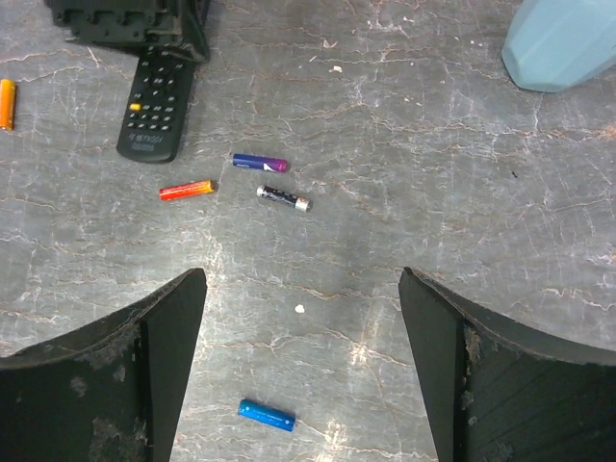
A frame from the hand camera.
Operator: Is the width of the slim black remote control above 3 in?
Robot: no
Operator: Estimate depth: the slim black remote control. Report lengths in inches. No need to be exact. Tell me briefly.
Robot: Around 12 in.
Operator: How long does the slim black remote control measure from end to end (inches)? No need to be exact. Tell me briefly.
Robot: 4 in.
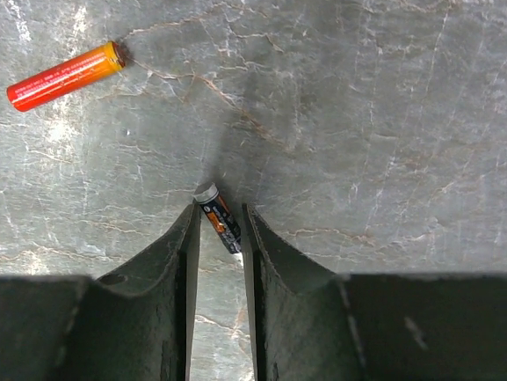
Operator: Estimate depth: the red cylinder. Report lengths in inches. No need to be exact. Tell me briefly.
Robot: Around 5 in.
